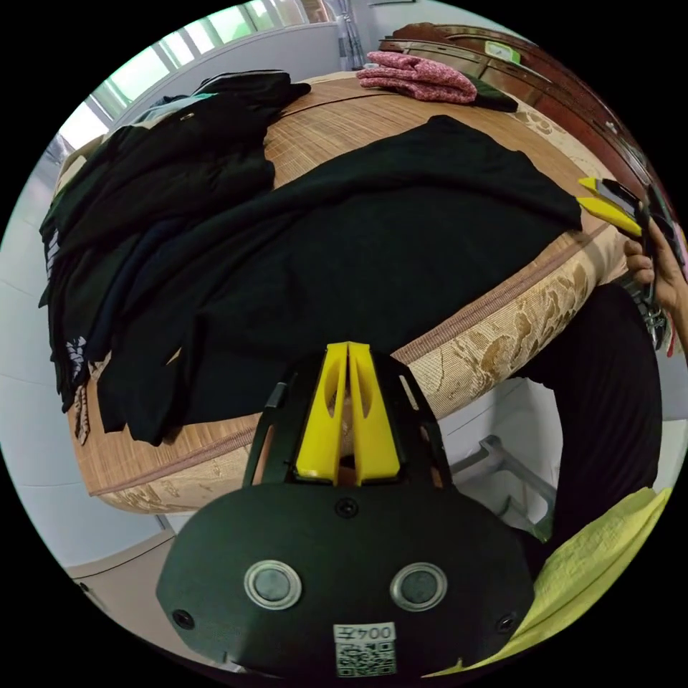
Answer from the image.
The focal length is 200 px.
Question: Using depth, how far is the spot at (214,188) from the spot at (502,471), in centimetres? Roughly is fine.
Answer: About 93 centimetres apart.

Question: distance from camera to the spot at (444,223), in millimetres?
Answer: 179 millimetres or so.

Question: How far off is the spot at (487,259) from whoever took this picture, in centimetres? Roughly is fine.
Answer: I'd estimate 17 centimetres.

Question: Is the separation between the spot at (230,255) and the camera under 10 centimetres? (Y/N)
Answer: N

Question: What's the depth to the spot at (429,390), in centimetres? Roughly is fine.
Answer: Looks like 16 centimetres.

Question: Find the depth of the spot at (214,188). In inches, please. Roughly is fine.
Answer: I'd say 8 inches.

